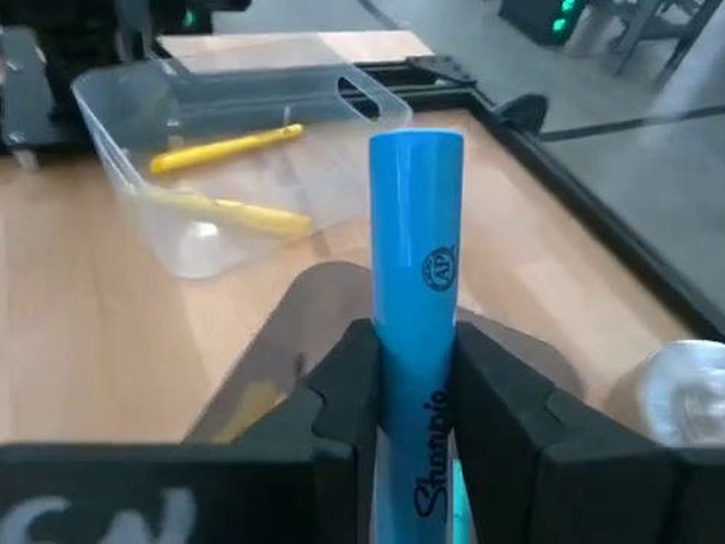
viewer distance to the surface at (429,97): 0.513 m
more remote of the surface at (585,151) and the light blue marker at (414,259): the surface at (585,151)
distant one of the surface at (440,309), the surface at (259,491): the surface at (440,309)
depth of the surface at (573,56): 2.804 m
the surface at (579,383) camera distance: 0.222 m
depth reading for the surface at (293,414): 0.066 m
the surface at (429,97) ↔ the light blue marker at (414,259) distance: 0.465 m
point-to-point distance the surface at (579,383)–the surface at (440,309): 0.162 m
